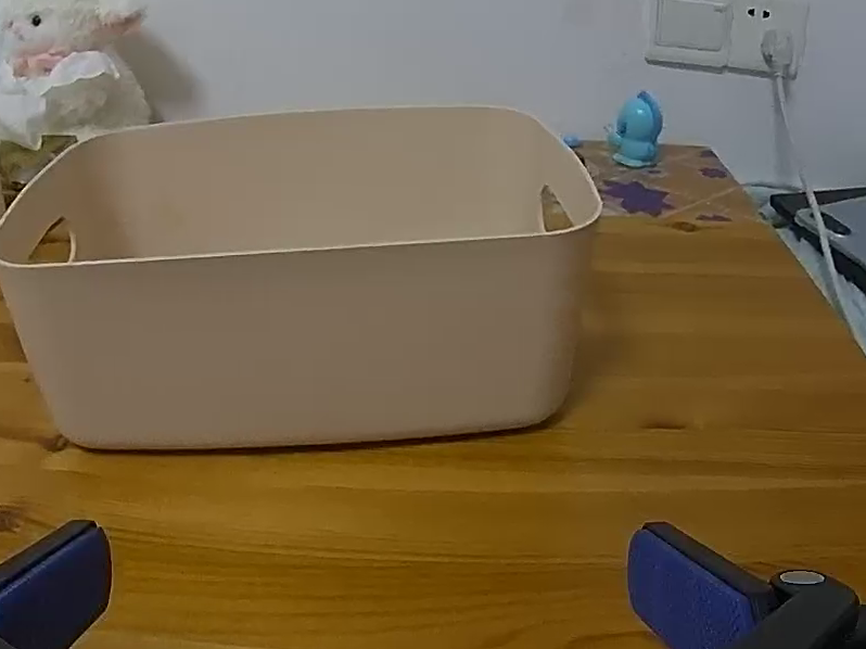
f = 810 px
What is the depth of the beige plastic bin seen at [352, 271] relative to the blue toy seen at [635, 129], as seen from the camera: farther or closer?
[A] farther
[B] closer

[B]

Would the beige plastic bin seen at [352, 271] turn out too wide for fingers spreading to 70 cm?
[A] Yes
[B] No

[B]

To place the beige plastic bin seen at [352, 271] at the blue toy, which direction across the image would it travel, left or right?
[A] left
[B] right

[B]

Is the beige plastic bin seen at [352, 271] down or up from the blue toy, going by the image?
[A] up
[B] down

[B]

